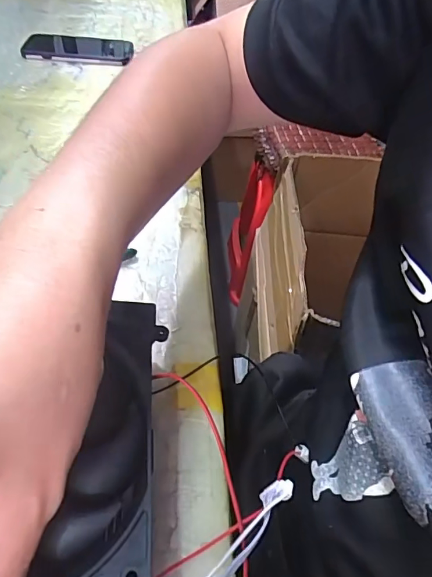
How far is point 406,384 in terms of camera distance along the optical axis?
0.810 feet

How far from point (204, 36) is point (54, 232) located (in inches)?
7.83

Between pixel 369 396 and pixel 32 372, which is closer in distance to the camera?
pixel 32 372

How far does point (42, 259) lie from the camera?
13.4 centimetres

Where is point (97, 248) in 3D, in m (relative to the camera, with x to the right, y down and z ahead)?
(-0.039, -0.013, 0.143)

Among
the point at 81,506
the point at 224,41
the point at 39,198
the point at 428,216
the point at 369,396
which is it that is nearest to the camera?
the point at 39,198

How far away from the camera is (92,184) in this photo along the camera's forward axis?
0.508 ft

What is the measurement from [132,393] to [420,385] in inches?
5.93

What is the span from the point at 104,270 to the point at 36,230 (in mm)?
26

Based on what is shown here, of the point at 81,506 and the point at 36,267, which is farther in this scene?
the point at 81,506

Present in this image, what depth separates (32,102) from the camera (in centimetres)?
54.3

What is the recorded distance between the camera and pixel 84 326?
132 mm

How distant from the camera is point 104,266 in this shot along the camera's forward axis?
14.4 centimetres

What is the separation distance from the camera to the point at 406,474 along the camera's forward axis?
0.217m

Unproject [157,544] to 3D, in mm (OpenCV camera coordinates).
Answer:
(-31, 135, 237)

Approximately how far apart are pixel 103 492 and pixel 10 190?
0.338m

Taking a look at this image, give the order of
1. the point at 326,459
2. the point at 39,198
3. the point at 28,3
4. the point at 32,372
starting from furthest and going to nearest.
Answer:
the point at 28,3
the point at 326,459
the point at 39,198
the point at 32,372

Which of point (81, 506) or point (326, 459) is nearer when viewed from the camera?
point (81, 506)

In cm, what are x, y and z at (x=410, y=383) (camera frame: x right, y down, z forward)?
(10.4, 5.1, 24.6)

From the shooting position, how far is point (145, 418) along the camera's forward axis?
213 mm

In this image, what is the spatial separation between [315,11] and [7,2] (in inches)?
30.42

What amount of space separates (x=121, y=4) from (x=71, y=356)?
37.23 inches

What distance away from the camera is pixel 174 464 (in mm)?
266
